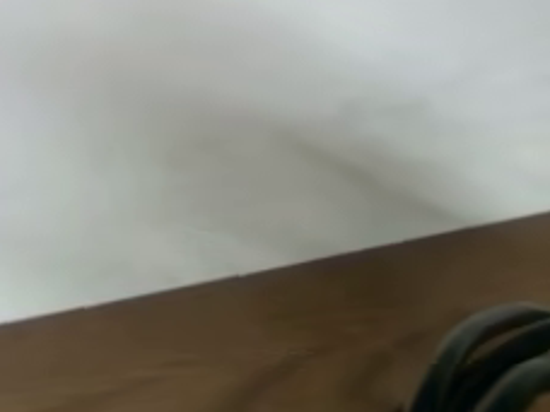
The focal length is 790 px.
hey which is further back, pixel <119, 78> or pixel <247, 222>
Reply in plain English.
Seen from the camera, of pixel <119, 78> and pixel <247, 222> the further one is pixel <247, 222>.
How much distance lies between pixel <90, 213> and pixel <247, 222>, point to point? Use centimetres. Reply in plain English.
The segment joining pixel <90, 213> and pixel <247, 222> has a length of 9.7 cm.
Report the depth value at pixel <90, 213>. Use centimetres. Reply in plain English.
The camera sees pixel <90, 213> at a depth of 49.0 cm.
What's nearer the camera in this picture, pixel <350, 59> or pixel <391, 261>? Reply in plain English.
Between pixel <350, 59> and pixel <391, 261>, the one more in the foreground is pixel <350, 59>.
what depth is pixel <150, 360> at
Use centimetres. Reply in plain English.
Pixel <150, 360> sits 54.3 cm from the camera.
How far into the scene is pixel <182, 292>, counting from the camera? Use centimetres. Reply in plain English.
The distance between the lens and pixel <182, 292> is 56.9 cm.
